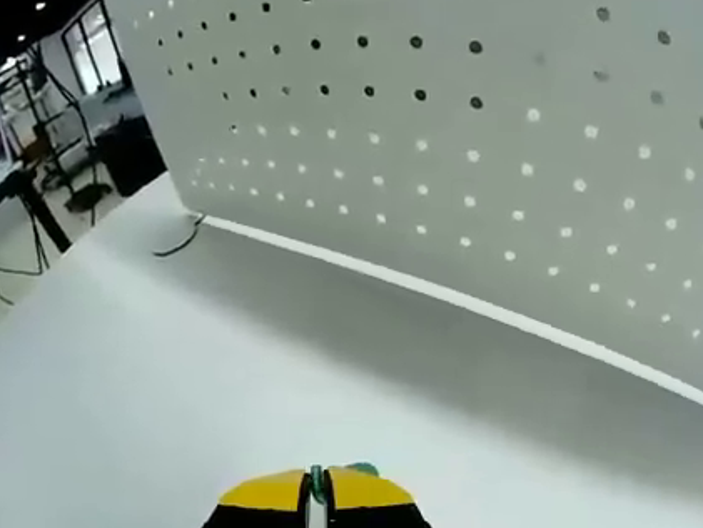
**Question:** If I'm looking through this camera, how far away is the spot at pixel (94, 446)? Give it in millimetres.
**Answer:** 155mm.

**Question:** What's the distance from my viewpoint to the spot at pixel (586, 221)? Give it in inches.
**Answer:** 5.5in.

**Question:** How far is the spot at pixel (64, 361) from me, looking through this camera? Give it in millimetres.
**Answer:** 208mm.

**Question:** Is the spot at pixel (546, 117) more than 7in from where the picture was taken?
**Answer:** Nope.

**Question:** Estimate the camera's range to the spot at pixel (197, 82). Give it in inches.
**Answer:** 8.0in.

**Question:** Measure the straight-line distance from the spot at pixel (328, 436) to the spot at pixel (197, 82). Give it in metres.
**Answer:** 0.236m.

